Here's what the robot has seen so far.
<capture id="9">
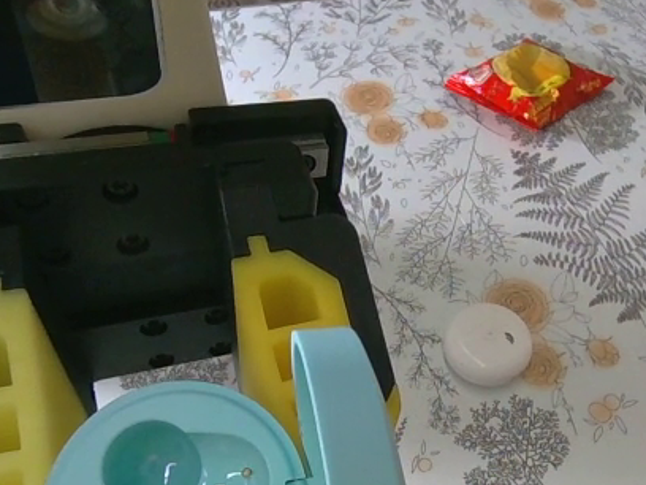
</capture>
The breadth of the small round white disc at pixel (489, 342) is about 2.0 inches.
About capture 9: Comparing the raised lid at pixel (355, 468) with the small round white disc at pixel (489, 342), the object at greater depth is the small round white disc.
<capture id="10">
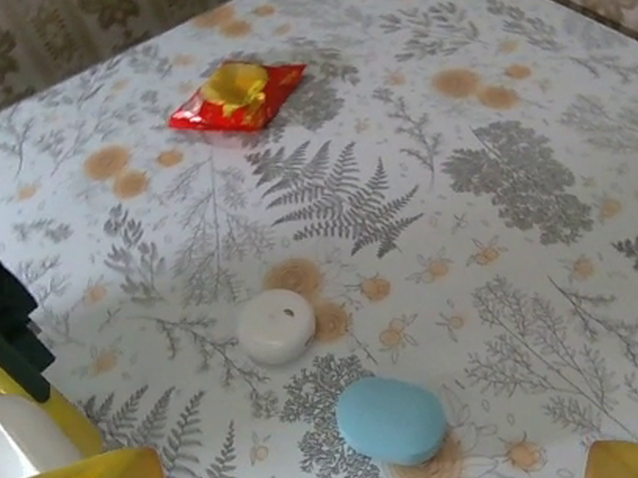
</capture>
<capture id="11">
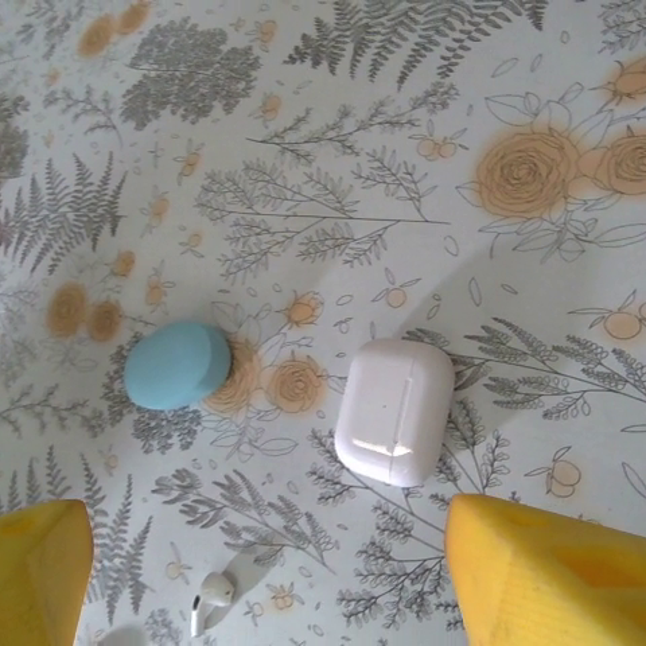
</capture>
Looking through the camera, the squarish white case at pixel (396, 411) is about 8.3 inches away.
